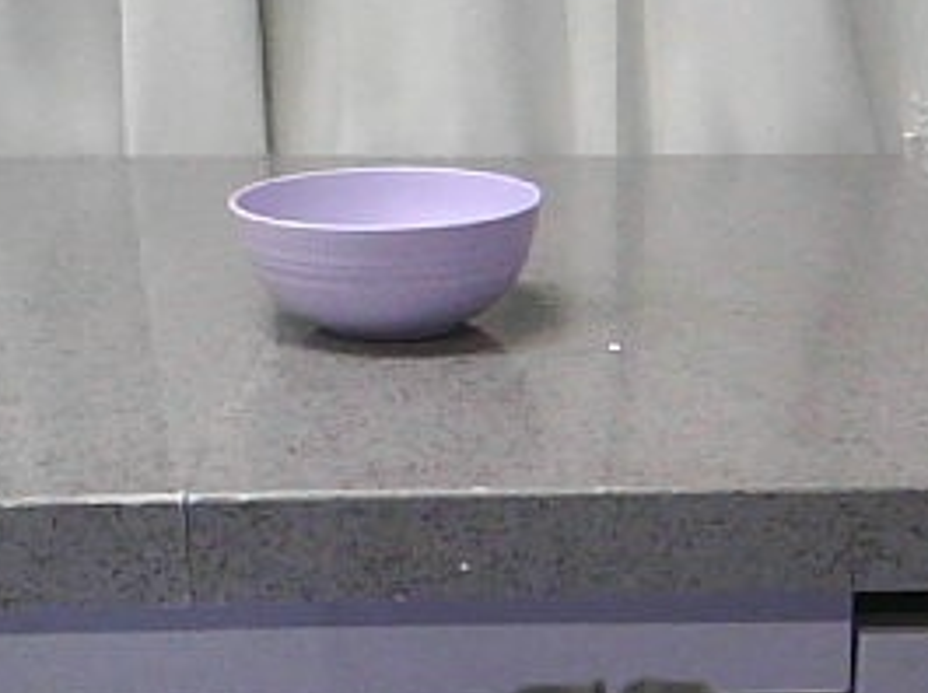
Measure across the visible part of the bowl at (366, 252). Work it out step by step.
True size: about 11.4 cm
Edge pixels: (250, 252), (527, 252)
Apparent size = 527 - 250 = 277 px
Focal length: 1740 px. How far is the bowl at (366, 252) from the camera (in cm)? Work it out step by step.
Distance from the camera = focal length * true size / apparent size = 1740 * 11.4 / 277 = 71.6 cm
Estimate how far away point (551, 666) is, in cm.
61.5
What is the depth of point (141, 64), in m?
1.159
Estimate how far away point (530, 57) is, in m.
1.180
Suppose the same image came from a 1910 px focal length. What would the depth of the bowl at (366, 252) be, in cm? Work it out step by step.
Distance from the camera = focal length * true size / apparent size = 1910 * 11.4 / 277 = 78.6 cm
